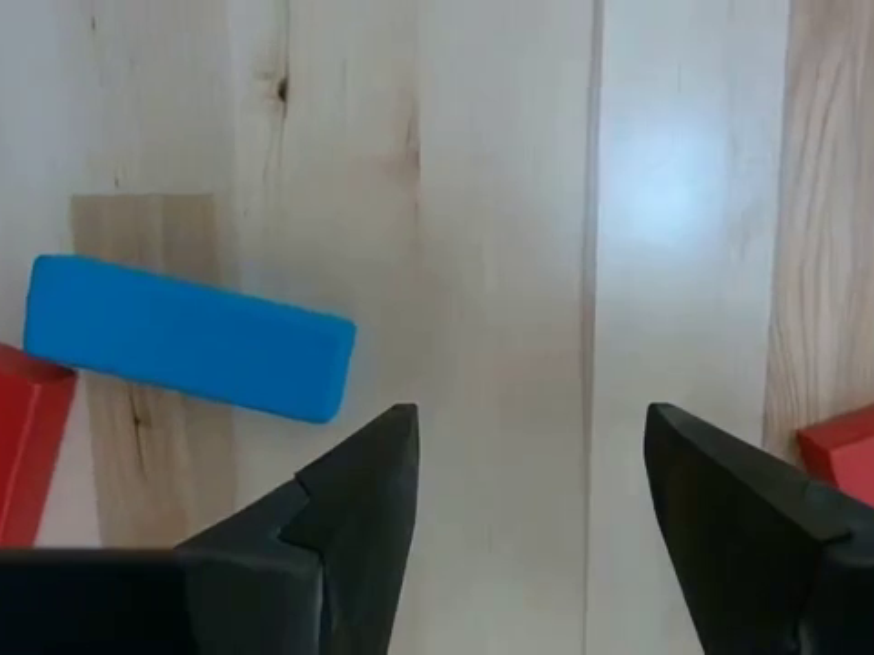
lateral gap from the jaws to the blue block located at [235, 348]: left 66 mm
range to the red block located at [4, 392] from gripper tips: 128 mm
forward distance from the fingertips along the gripper's pointing direction to the blue block located at [235, 348]: 32 mm
